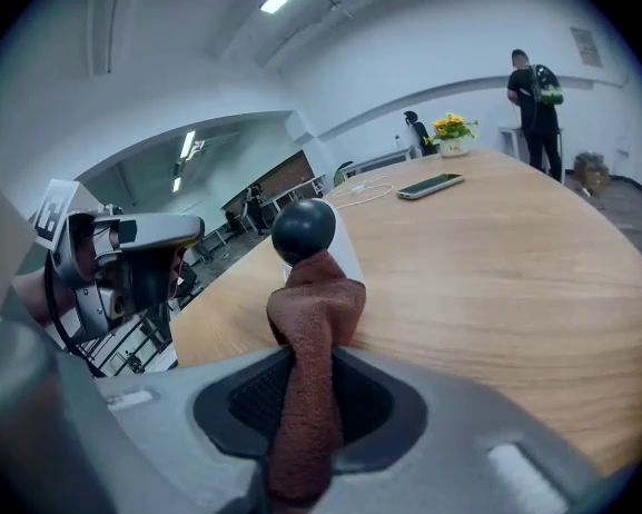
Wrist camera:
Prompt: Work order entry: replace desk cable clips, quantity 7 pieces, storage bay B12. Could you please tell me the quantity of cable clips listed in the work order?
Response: 7 pieces

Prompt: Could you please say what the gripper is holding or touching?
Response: A piece of brown fabric

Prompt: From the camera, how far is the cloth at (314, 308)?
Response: 0.10 m

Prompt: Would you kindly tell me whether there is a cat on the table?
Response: No, there is no cat on the table.

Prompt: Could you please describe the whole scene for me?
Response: This is a wide-angle view of an indoor workspace with white walls and a light wooden table. On the table are a phone, a white cable, a pot of yellow flowers and a white object with a round black top, while a gripper with brown fabric is in the foreground. A person in dark clothes stands in the background, and more furniture can be seen farther back.

